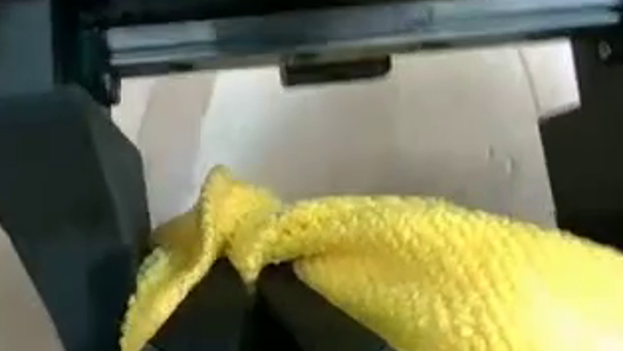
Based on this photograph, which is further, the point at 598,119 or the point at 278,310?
the point at 598,119

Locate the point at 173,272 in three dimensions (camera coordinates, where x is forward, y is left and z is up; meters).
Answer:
(0.099, 0.022, -0.015)

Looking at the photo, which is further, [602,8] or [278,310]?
[602,8]

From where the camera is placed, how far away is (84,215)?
3.75 inches

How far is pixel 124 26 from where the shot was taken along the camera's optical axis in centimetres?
9.5

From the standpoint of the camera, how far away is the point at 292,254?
0.323 feet

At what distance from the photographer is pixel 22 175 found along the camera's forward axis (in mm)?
88

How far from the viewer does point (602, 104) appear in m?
0.130

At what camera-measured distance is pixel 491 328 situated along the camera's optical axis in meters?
0.086

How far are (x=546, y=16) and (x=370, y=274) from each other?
2.09 inches

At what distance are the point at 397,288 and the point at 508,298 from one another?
0.045ft

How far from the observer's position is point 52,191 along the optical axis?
0.091m

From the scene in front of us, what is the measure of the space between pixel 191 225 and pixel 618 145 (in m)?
0.079

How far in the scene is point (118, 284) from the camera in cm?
9.9

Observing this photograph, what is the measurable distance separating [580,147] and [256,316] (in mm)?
77

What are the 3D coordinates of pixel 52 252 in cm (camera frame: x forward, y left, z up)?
(9.6, 4.1, -1.2)

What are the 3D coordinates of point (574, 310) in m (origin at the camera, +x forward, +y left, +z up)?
(0.091, -0.034, -0.018)

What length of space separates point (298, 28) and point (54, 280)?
0.181 ft

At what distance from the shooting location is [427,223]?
0.312ft
